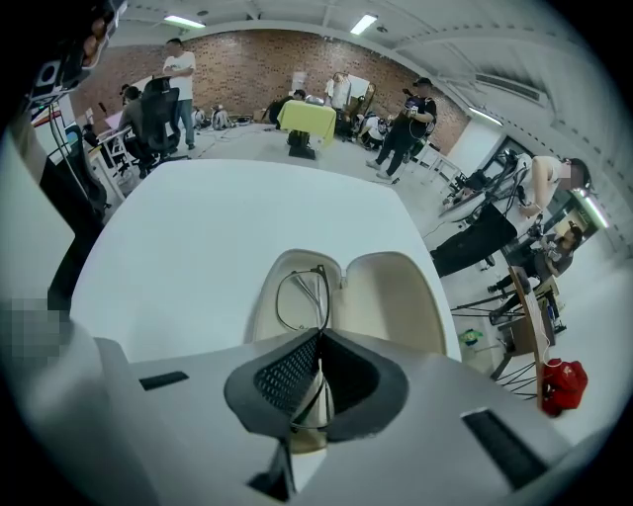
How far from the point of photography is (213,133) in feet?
6.984

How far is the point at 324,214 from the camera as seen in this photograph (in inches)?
9.37

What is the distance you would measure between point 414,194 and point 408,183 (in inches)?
16.26

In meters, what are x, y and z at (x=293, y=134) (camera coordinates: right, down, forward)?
(-0.436, -1.986, 2.028)

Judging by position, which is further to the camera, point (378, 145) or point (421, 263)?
point (378, 145)

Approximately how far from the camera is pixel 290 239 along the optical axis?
19.6cm

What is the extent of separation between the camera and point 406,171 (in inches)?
118.78

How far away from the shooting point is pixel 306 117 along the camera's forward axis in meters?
1.413

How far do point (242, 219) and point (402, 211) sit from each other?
1.059 ft

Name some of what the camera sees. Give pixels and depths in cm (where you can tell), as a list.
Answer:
- open case [391, 297]: 15.4 cm
- glasses [300, 299]

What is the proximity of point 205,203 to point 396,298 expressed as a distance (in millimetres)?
302

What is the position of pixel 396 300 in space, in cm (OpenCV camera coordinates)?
(8.3, 4.9, 14.9)

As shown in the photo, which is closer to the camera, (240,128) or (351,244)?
(351,244)

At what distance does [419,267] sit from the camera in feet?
0.748

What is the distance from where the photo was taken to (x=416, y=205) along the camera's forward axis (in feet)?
6.964

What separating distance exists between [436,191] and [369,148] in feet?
6.442

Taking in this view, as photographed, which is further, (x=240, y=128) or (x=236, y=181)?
(x=240, y=128)

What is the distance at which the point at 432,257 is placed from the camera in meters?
1.398
